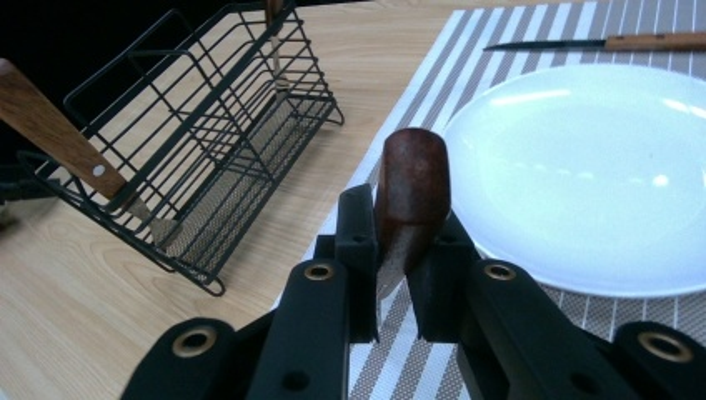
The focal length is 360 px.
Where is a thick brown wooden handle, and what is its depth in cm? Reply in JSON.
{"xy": [47, 119], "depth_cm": 15.9}
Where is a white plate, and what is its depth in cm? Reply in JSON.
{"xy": [576, 142], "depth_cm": 26.9}
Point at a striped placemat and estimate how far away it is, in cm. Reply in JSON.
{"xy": [403, 369], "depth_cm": 21.3}
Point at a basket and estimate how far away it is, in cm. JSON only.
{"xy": [203, 109], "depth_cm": 22.6}
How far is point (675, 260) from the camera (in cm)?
19.7
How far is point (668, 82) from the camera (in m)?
0.261
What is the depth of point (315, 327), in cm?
5.6
